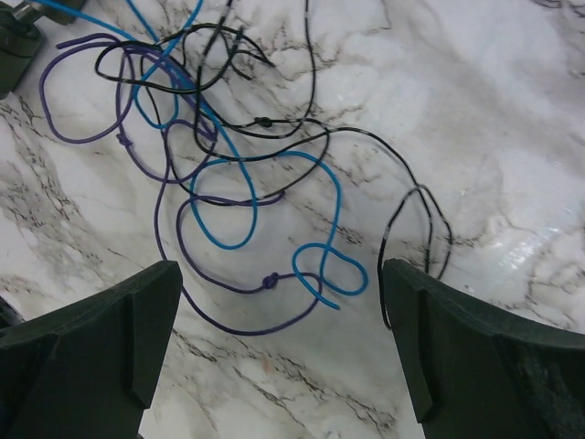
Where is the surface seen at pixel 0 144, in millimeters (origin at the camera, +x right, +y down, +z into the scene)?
(-165, -43, 199)

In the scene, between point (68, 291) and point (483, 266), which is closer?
point (483, 266)

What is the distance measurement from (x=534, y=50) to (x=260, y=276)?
156mm

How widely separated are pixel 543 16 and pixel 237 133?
13.8cm

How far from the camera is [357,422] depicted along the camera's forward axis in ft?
0.59

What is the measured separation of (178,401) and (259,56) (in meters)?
0.19

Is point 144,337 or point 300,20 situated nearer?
point 144,337

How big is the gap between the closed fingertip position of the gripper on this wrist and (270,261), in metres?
0.03

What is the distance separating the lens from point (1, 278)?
211 millimetres

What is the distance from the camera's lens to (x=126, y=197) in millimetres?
189

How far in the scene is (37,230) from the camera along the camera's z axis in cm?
20.2

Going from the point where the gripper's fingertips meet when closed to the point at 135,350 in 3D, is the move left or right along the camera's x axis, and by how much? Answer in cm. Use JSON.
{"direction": "left", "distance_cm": 4.2}

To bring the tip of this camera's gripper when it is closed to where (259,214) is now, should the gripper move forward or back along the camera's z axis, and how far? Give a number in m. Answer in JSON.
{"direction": "forward", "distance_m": 0.028}

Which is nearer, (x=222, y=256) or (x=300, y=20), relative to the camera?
(x=300, y=20)

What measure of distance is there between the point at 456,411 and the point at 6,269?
0.24 meters

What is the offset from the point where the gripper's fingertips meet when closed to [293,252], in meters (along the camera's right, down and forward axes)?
(0.006, -0.004, 0.027)

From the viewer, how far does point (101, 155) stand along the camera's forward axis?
189mm

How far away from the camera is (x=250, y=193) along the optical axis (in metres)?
0.18

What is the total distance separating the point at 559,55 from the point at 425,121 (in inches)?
2.25

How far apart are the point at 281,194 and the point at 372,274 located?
0.06m

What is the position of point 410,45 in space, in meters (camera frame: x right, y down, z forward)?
(0.050, -0.076, 0.154)

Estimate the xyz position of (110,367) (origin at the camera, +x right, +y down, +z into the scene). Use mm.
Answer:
(-48, 38, 92)

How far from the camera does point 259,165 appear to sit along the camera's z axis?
0.17 m

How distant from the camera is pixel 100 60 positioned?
0.18 metres

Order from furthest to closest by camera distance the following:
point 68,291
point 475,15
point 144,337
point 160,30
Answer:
point 68,291
point 160,30
point 475,15
point 144,337

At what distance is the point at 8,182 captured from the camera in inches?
7.94

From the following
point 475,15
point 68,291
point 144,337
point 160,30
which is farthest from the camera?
point 68,291
